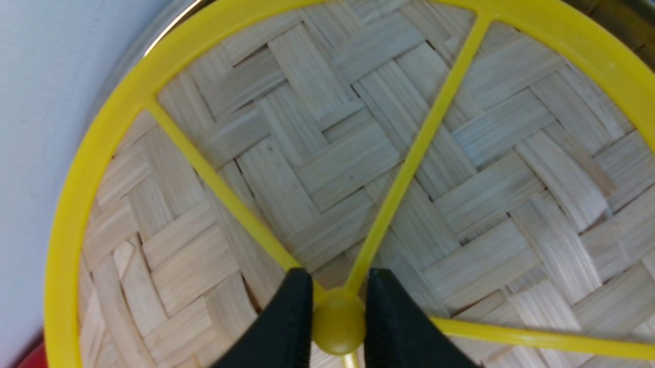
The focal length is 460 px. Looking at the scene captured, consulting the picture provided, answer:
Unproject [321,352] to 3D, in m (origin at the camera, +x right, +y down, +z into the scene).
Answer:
(-0.002, 0.042, 0.119)

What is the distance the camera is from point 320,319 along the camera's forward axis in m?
0.11

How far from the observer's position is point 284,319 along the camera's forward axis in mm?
90

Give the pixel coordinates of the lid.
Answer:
(328, 154)

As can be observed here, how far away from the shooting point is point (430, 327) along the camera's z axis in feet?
0.29

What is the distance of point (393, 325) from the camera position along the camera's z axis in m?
0.09

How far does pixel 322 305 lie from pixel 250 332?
29 mm

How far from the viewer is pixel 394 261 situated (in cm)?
12.6

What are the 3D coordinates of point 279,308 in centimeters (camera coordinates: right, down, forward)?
(-1.0, 2.4, 9.5)

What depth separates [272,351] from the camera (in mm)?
79

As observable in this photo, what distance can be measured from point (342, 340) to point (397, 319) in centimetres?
2.3

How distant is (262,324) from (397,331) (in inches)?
1.01

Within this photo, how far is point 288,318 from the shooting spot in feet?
0.30

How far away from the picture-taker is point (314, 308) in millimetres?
112
